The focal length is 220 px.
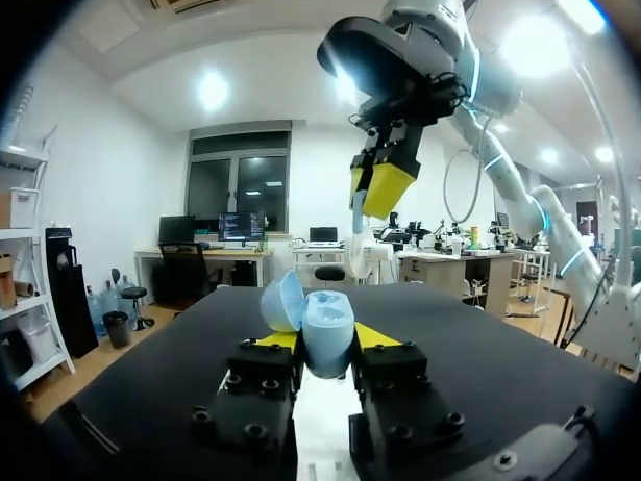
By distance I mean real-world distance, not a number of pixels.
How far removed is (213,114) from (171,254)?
1.950 metres

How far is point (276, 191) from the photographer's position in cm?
293.7

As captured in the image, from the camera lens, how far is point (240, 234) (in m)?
2.387

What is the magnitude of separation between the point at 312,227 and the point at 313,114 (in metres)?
1.536

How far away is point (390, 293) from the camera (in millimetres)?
600

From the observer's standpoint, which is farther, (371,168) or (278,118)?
(278,118)

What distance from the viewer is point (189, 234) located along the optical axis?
235.8 centimetres

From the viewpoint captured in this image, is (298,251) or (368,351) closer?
(368,351)

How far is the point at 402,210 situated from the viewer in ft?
9.128

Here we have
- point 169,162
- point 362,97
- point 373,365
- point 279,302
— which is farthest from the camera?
point 169,162

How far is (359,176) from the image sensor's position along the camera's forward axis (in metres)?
0.173

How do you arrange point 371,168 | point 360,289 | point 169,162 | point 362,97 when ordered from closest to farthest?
point 371,168 → point 360,289 → point 362,97 → point 169,162

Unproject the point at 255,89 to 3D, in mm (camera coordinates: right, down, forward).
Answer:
(-734, -1693, 1950)

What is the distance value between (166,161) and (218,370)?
10.785ft

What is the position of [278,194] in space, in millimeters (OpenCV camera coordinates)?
(-574, -637, 2938)

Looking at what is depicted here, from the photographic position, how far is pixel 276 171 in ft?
9.610

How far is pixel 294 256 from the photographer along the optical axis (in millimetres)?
2490

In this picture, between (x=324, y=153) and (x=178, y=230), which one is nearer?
(x=178, y=230)

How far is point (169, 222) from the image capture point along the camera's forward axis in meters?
2.270

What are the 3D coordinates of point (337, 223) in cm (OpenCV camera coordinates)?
(21.6, -22.4, 284.7)

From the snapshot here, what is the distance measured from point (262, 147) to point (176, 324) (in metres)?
3.019

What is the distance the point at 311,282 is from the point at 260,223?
0.890 m

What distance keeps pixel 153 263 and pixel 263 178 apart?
1.931 meters
